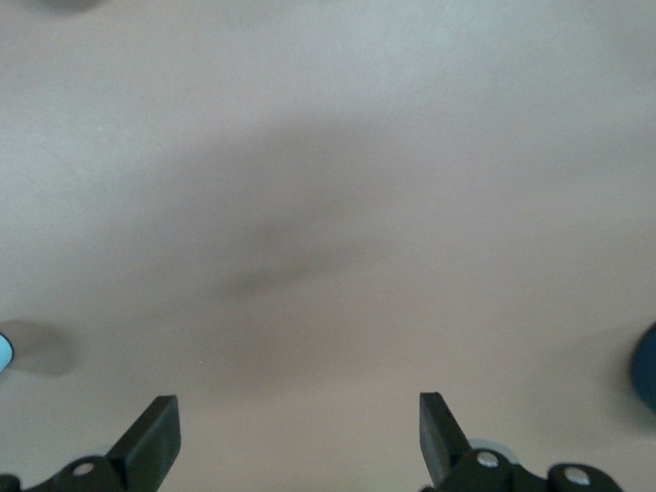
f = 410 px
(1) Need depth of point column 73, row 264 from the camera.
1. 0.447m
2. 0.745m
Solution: 1
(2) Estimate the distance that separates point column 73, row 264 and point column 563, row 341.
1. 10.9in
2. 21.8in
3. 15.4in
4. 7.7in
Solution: 2
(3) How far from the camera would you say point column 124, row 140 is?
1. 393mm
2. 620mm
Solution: 1
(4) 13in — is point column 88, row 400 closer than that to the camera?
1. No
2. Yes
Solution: 1
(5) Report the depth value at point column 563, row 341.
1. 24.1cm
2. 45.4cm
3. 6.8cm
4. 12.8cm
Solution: 2
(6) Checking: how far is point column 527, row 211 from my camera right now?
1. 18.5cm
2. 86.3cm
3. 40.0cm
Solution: 3
